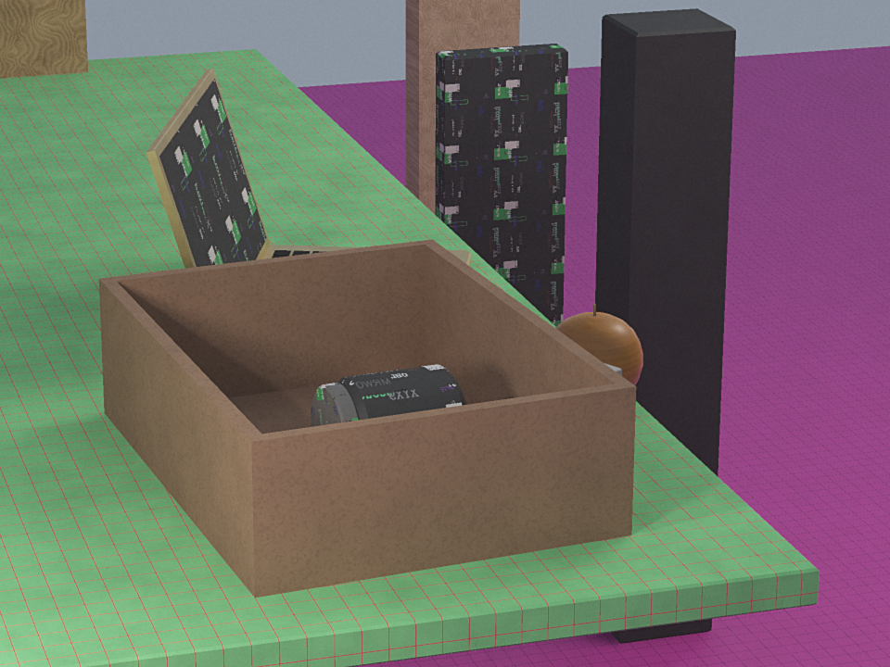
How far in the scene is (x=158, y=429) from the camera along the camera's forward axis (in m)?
2.075

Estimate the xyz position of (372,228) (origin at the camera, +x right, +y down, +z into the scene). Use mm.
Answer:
(-76, -110, 2748)

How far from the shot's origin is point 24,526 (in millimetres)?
2005

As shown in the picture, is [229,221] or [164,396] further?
[229,221]

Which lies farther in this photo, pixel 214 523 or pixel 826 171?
pixel 826 171

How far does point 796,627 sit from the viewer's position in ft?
12.076

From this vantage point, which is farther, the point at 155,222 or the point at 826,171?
the point at 826,171

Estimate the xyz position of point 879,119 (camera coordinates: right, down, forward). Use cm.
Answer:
(104.7, -51.5, 635.7)

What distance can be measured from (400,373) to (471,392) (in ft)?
0.630

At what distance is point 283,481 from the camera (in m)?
1.865

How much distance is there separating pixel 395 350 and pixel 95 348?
0.934 ft

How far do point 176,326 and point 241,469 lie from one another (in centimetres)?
37.0

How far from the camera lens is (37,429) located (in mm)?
2198

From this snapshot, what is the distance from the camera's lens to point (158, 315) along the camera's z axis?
2214 mm

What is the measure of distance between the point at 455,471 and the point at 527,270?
6.145 ft

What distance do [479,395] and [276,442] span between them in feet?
1.280

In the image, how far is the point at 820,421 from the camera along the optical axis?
4.437 metres

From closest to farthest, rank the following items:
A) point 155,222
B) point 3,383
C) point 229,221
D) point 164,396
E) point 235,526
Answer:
point 235,526 → point 164,396 → point 3,383 → point 229,221 → point 155,222

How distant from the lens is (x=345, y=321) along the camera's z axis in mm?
2283

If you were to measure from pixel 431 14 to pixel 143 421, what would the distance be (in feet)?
7.787

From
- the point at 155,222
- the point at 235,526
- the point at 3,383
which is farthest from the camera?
the point at 155,222

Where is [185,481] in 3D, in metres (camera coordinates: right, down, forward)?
(-0.198, 0.113, 2.019)

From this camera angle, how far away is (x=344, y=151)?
3.036m
